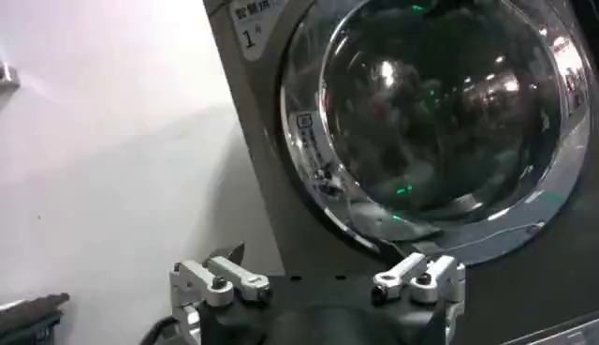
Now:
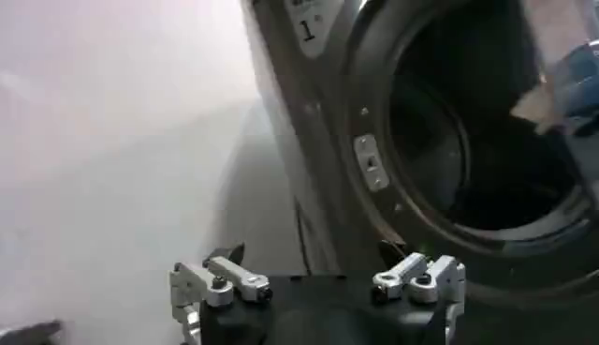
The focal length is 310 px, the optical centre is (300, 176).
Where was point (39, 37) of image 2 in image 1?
[55, 45]
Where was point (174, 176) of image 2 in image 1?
[169, 169]
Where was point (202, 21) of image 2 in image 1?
[198, 26]
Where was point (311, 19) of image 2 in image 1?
[252, 29]
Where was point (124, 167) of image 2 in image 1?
[126, 160]
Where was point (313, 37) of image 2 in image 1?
[253, 44]
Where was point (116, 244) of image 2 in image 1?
[117, 229]
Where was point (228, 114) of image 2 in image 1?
[220, 112]
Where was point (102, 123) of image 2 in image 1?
[107, 121]
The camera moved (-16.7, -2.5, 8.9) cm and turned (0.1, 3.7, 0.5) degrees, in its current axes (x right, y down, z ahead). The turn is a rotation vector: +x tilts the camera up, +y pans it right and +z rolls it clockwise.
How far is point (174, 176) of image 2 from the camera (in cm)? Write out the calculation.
Same point in image 1: (169, 169)
Lens distortion: small
With the camera's turn undone = (169, 169) rotated by (-0.1, -3.7, -0.5) degrees = (145, 171)
Parallax in x = 145 - 174 = -29 px
Pixels from centre = 145 - 300 = -155 px
Depth = (focal length * move right - pixels from centre * move ahead) / parallax = (310 * (-16.7) - (-155) * 8.9) / (-29) = (-5177 - (-1379.5)) / (-29) = -3797.5 / (-29) = 130.9 cm
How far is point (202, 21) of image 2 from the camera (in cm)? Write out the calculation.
Same point in image 1: (198, 26)
Lens distortion: small
With the camera's turn undone = (198, 26) rotated by (-0.1, -3.7, -0.5) degrees = (174, 24)
Parallax in x = 174 - 202 = -28 px
Pixels from centre = 174 - 300 = -126 px
Depth = (focal length * move right - pixels from centre * move ahead) / parallax = (310 * (-16.7) - (-126) * 8.9) / (-28) = (-5177 - (-1121.4)) / (-28) = -4055.6 / (-28) = 144.8 cm
